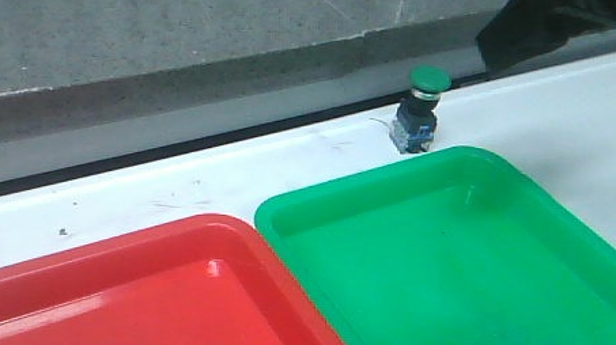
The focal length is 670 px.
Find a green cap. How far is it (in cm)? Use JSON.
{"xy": [429, 78], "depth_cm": 61.9}
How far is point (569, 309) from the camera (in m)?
0.53
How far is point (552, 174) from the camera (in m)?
0.66
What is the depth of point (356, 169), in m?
0.64
